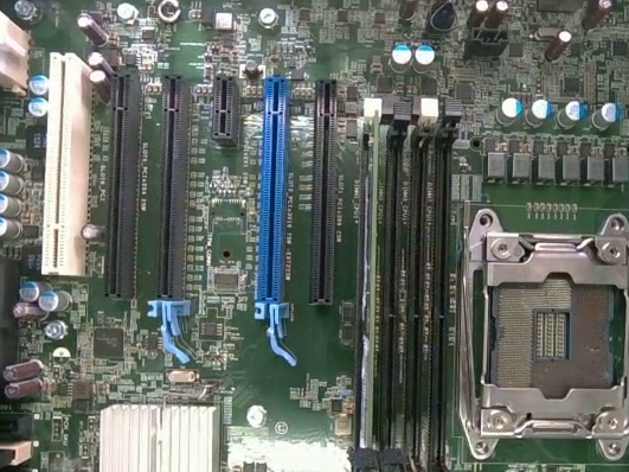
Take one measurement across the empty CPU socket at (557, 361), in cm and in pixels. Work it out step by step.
Physical span ≈ 8.3 cm
Edge pixels: (557, 234), (557, 437)
Span in pixels = 437 - 234 = 203 px
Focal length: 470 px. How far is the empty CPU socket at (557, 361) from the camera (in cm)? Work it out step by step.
Distance = focal length × physical span / span in pixels = 470 × 8.3 / 203 = 19.2 cm
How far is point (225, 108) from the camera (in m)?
0.19
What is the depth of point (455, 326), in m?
0.19
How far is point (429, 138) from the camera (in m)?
0.19
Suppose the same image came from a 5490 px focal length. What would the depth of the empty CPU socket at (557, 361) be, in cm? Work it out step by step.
Distance = focal length × physical span / span in pixels = 5490 × 8.3 / 203 = 224.5 cm
